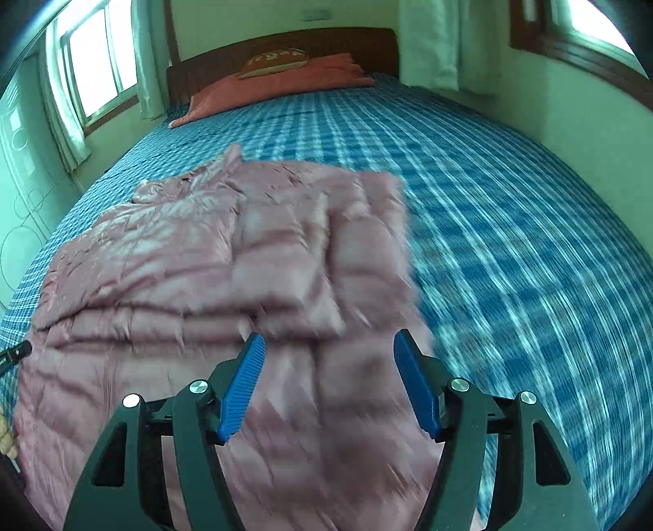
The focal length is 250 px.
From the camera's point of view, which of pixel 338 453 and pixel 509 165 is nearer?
pixel 338 453

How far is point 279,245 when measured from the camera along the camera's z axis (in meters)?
0.192

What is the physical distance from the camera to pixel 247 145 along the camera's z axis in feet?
1.434

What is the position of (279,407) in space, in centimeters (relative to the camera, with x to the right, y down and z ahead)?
(-2.7, 7.3, 12.1)

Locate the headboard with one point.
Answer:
[286, 41]

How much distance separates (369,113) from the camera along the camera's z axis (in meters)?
0.528

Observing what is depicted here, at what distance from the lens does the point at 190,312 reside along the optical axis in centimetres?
15.5

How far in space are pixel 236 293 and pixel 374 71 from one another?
1603 millimetres

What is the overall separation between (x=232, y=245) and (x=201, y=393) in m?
0.152

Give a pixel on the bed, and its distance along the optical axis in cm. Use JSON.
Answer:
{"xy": [510, 204], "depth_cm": 24.1}

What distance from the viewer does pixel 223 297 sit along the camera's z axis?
15.8 centimetres

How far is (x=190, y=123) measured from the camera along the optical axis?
860 mm

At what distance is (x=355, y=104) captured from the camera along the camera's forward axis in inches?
24.50

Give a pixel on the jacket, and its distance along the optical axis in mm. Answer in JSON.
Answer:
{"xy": [204, 262], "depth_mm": 180}

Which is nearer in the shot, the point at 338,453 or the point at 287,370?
the point at 338,453

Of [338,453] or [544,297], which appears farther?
[544,297]

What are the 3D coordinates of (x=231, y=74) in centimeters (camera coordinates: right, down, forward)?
(-58.4, -117.3, 105.5)

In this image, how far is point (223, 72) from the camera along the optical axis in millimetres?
1038

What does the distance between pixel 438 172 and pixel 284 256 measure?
248 millimetres

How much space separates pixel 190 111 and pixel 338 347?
1488mm
